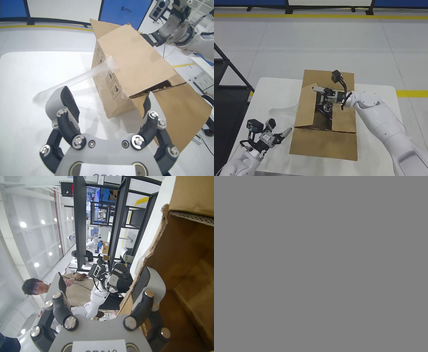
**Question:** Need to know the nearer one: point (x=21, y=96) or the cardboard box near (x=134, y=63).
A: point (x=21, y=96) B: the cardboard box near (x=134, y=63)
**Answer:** B

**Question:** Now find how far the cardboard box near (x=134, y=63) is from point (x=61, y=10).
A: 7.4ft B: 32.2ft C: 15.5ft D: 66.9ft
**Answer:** A

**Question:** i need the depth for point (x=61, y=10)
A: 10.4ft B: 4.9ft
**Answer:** B

